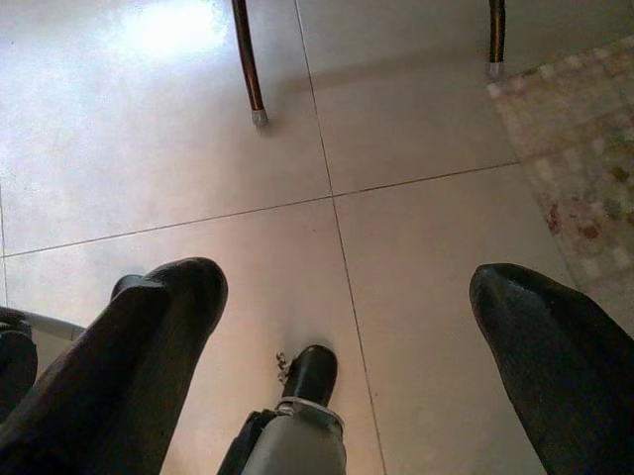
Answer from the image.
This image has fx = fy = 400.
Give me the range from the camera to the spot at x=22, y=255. The depth is 0.686 m.
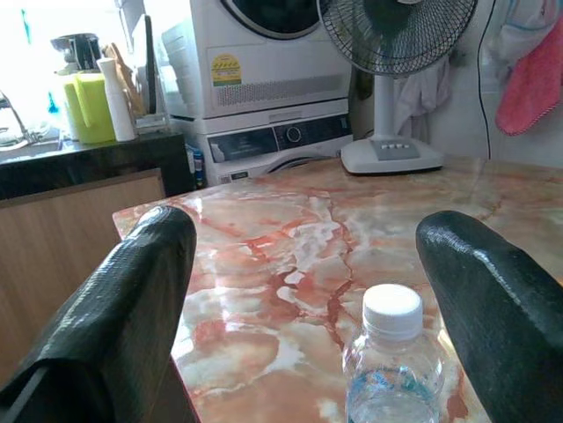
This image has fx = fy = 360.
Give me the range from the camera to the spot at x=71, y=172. The depth is 0.996 m.
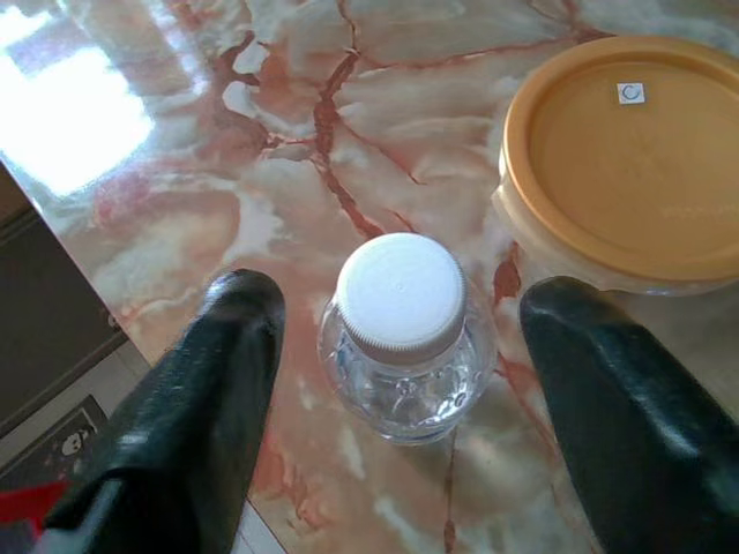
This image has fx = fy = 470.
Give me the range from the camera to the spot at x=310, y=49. The depth is 0.321 m.
